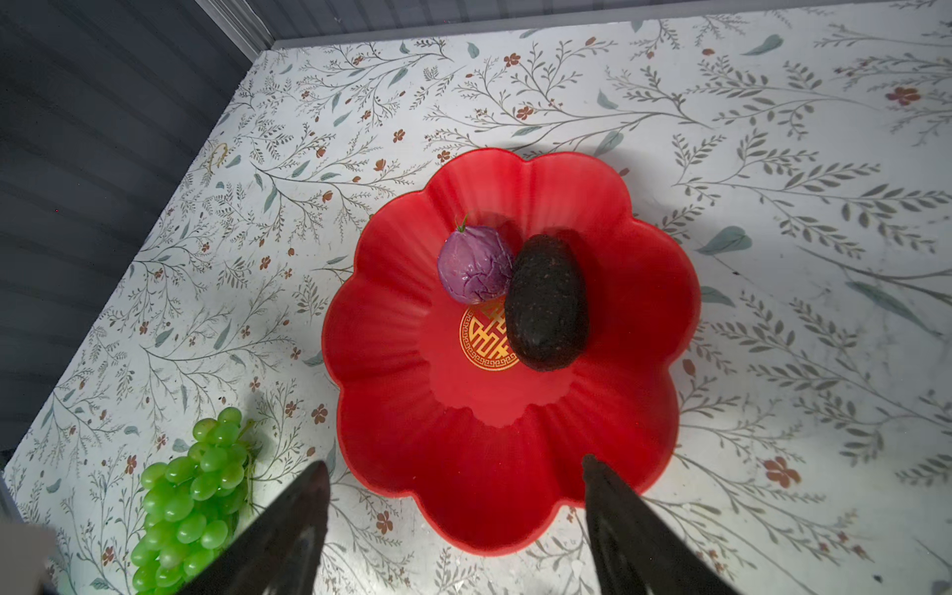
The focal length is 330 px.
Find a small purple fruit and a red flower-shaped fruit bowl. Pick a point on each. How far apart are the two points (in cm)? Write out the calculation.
Small purple fruit: pixel (474, 261), depth ≈ 23.7 cm
Red flower-shaped fruit bowl: pixel (467, 432), depth ≈ 24.5 cm
Gap in the image plane ≈ 11.7 cm
Depth gap = 24.5 − 23.7 = 0.8 cm
Total distance = √(gap in the image plane² + depth gap²) = √(11.7² + 0.8²) = 11.7 cm
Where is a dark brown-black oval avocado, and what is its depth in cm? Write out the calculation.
Position in the image: (547, 306)
Edges: (538, 235), (551, 370)
Span in the image = √((551 − 538)² + (370 − 235)²) = 136 px
Actual span ≈ 8.6 cm
Distance = focal length × actual span / span in the image = 330 × 8.6 / 136 = 20.9 cm
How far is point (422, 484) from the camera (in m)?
0.208
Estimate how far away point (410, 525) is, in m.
0.244
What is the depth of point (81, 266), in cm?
50.9
